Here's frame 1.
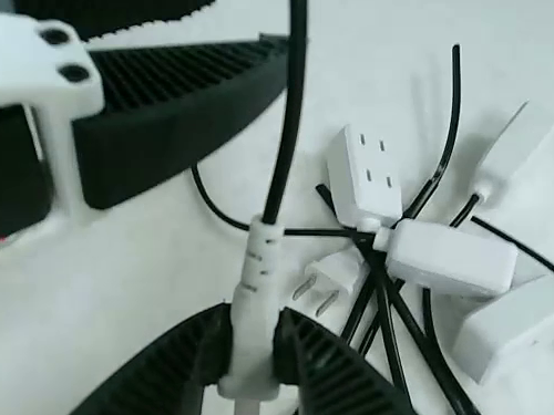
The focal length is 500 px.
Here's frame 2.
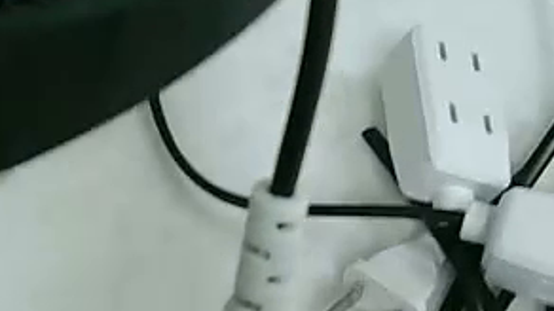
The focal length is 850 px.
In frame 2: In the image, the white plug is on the right.
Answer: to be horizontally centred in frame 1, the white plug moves left.
